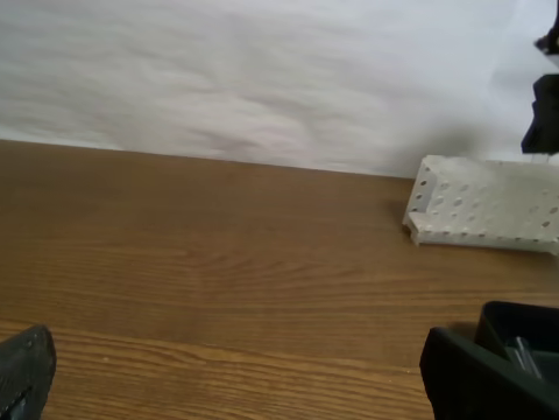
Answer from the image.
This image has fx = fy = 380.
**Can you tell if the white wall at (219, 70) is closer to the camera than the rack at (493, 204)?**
Nope.

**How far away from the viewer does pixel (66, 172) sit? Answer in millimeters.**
535 millimeters.

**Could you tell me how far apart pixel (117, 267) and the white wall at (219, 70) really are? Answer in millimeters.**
339 millimeters.

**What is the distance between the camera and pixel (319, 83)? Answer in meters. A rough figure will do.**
0.58 meters.

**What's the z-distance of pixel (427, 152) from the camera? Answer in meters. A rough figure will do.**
0.63 meters.

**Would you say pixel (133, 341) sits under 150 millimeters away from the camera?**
Nope.

